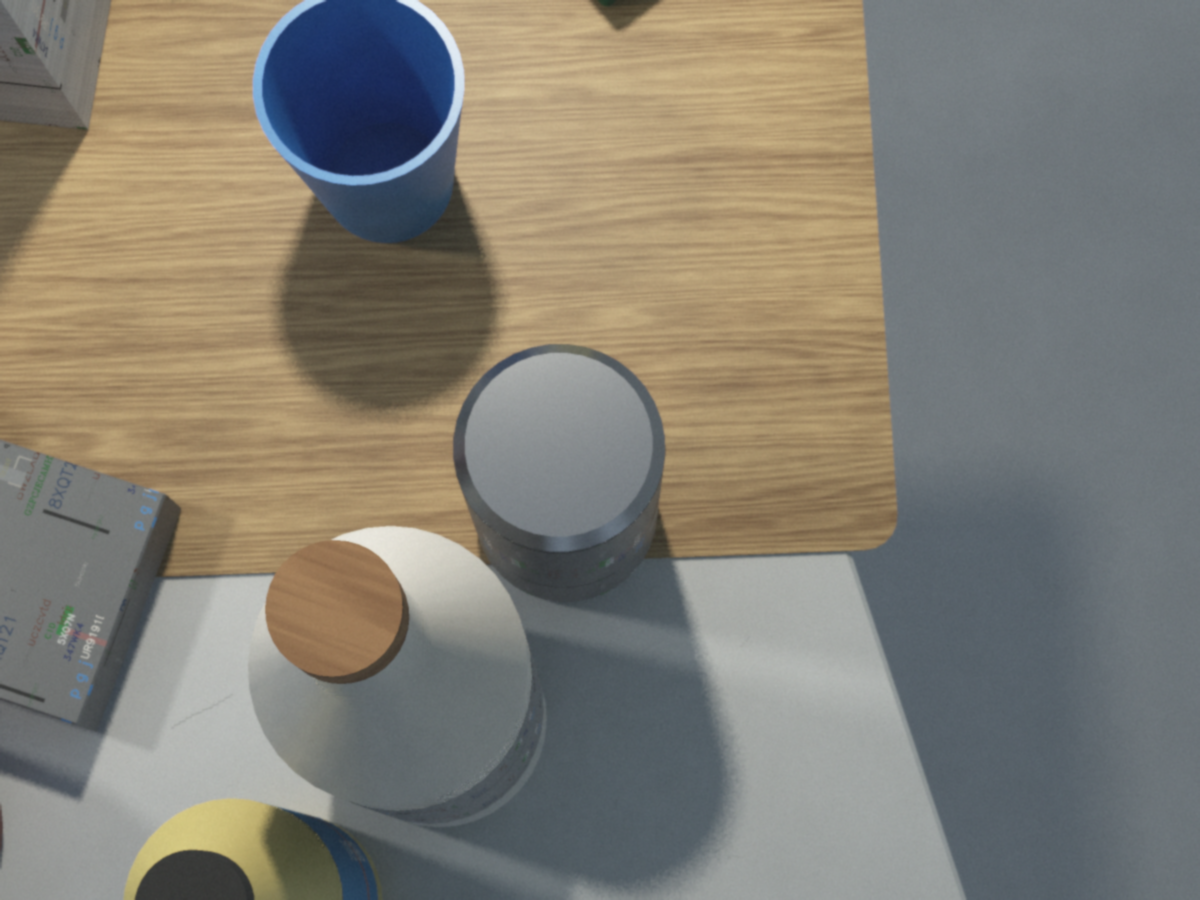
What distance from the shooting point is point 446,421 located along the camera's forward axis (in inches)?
30.44

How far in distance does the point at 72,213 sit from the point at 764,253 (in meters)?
0.261

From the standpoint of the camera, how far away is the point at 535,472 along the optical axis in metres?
0.645

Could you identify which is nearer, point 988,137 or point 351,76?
point 351,76

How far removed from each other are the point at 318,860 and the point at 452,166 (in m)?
0.262

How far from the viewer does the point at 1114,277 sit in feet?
5.758

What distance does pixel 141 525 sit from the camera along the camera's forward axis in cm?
73.6

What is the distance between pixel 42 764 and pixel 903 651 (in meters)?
1.042

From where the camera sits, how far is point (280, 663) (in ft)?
1.769

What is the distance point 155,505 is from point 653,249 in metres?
0.206

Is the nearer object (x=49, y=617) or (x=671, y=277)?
(x=49, y=617)

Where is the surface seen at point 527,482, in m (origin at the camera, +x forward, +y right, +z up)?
(0.644, -0.022, -0.010)

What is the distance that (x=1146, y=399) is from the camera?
1.733m

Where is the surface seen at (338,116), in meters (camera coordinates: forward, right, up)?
(0.774, -0.097, 0.123)

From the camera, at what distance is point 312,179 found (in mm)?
700

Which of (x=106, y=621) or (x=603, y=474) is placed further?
(x=106, y=621)

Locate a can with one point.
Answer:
(561,470)

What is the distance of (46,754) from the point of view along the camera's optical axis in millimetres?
750
